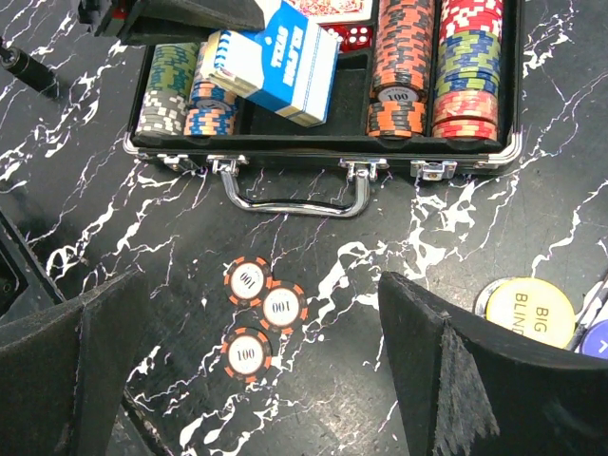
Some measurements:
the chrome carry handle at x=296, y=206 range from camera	12.5 in
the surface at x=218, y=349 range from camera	12.3 in
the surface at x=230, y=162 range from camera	12.3 in
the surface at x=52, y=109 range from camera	16.3 in
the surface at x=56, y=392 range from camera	3.4 in
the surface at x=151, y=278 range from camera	13.4 in
